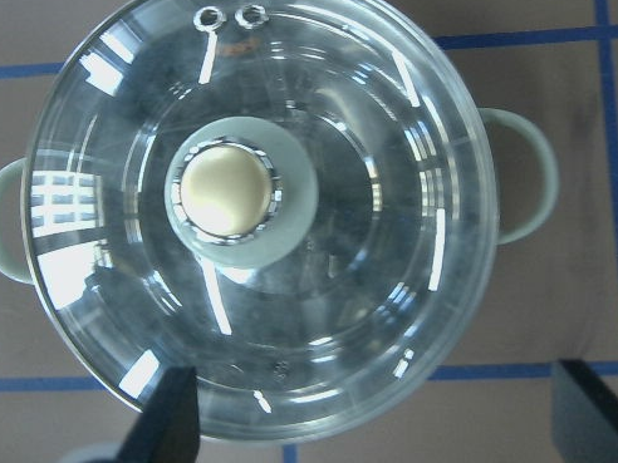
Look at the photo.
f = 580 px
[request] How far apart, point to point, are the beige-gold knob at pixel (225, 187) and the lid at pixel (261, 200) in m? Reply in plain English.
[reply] As the crow flies, the beige-gold knob at pixel (225, 187) to the lid at pixel (261, 200) is 0.015 m.
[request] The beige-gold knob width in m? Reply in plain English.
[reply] The width across the beige-gold knob works out to 0.036 m.
